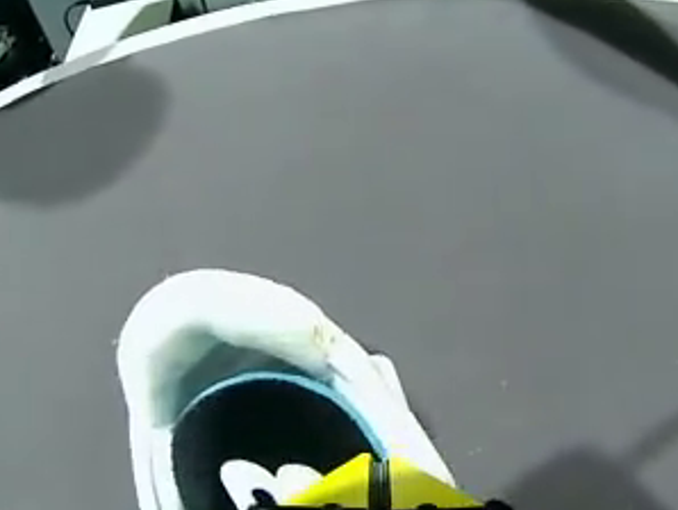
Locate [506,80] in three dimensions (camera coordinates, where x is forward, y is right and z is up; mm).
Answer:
(291, 107, 117)

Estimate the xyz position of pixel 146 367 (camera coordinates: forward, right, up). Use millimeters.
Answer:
(98, -43, -24)

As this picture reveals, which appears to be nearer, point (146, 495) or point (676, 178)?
point (146, 495)

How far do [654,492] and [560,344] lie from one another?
84 mm

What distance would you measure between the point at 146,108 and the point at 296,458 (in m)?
0.28

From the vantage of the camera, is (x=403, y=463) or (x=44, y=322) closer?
(x=403, y=463)

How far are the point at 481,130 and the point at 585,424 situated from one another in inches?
6.84

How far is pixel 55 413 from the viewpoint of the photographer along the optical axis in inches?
8.07

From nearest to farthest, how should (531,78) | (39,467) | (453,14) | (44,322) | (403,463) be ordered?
(403,463) < (39,467) < (44,322) < (531,78) < (453,14)

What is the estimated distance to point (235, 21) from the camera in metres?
0.35

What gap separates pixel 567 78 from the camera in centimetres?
29.1

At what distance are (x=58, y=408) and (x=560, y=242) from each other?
27.1cm

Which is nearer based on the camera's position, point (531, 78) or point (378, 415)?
point (378, 415)

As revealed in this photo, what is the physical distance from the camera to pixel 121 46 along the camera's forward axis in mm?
358

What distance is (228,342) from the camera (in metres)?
0.10

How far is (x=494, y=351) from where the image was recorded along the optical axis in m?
0.20

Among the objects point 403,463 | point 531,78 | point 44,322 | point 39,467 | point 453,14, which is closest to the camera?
point 403,463

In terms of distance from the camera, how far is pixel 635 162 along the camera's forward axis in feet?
0.82

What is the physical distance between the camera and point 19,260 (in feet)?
0.83

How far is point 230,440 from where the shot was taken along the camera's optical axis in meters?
0.11

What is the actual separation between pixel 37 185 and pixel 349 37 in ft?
0.79

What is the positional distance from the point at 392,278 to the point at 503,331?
5.7 centimetres

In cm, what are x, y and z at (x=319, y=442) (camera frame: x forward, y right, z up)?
(10.8, -0.5, -4.4)
